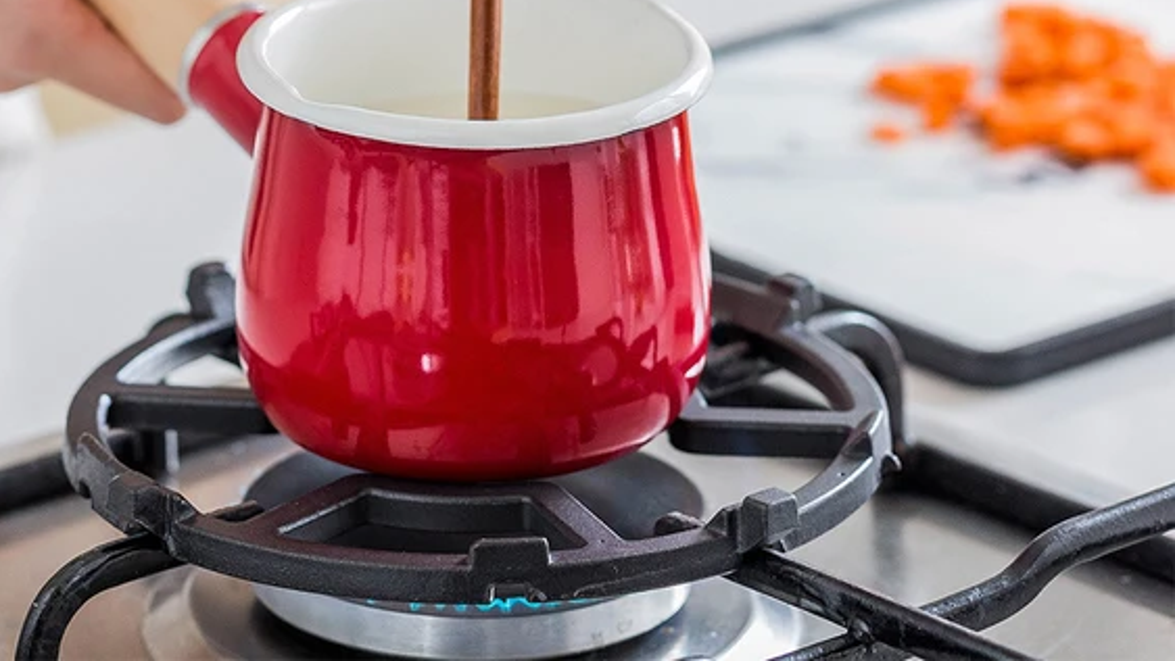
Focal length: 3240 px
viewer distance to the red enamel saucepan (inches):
31.8
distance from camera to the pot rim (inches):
31.4
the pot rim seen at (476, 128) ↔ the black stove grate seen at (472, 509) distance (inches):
4.0
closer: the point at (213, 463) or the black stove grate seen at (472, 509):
black stove grate seen at (472, 509)
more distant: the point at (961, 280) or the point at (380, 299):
point at (961, 280)
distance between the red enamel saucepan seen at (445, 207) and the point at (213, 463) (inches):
7.3
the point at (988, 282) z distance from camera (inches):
43.4
